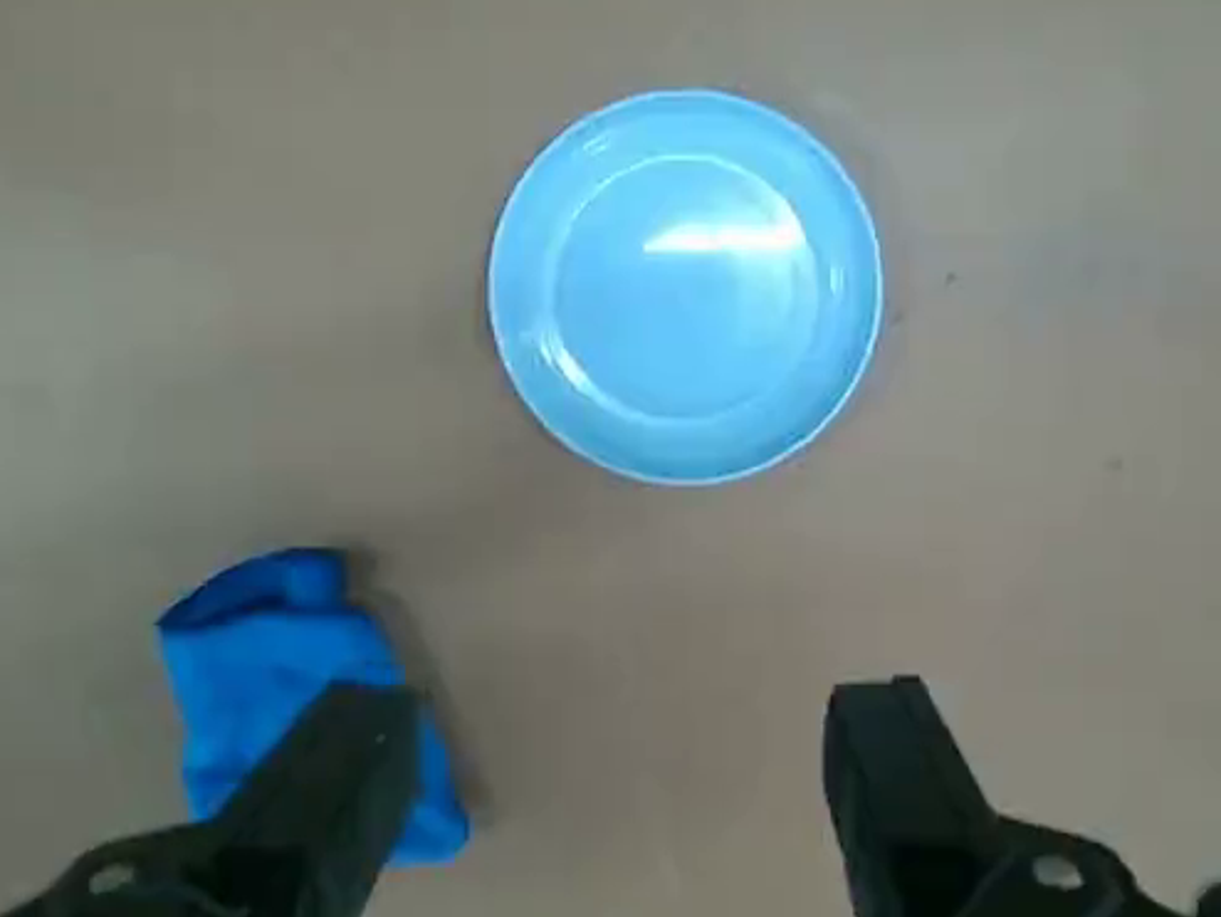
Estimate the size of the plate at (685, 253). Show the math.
Real size ~ 19.7 cm
Opposite edges: (685, 92), (685, 483)
Apparent size = 483 - 92 = 391 px
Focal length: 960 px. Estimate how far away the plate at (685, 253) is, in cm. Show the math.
Distance = focal length * real size / apparent size = 960 * 19.7 / 391 = 48.4 cm
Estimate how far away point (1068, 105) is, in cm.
49.3
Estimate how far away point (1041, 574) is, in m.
0.531
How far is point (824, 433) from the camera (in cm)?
51.7
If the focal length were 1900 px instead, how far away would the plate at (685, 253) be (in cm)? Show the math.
Distance = focal length * real size / apparent size = 1900 * 19.7 / 391 = 95.7 cm
